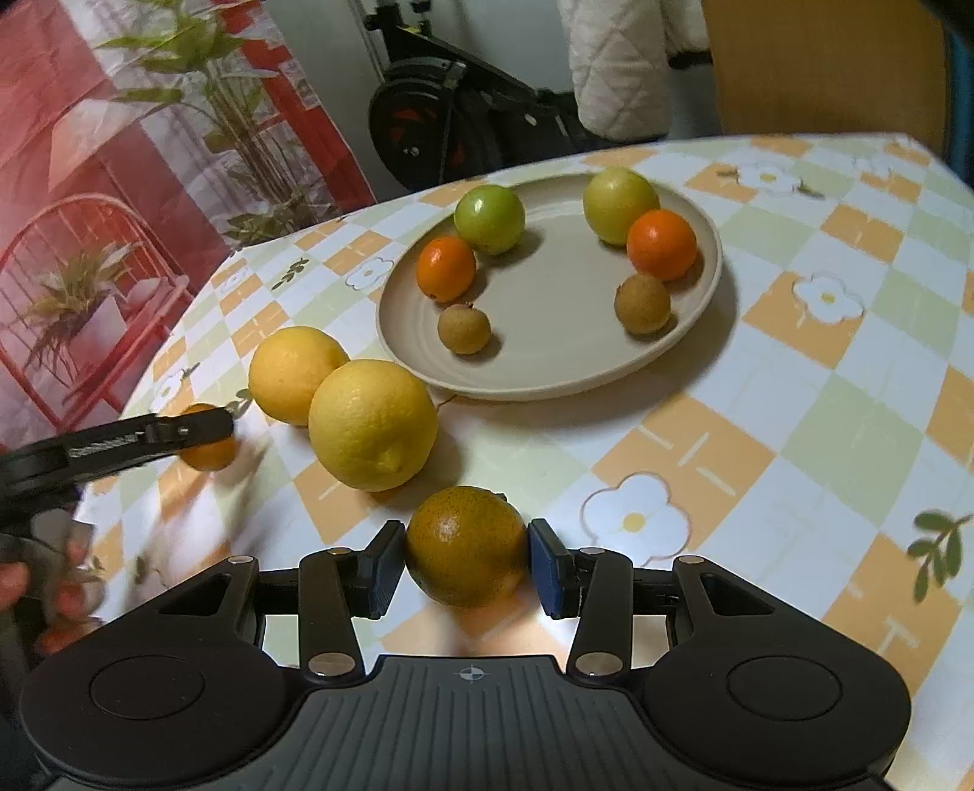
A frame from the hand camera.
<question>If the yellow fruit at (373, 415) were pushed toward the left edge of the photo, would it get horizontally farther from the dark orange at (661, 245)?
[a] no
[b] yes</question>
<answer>[b]</answer>
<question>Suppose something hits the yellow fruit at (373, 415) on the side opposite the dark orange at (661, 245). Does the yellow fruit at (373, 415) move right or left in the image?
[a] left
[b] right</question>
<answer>[b]</answer>
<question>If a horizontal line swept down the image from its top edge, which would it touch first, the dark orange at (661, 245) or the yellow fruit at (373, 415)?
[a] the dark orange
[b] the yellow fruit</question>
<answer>[a]</answer>
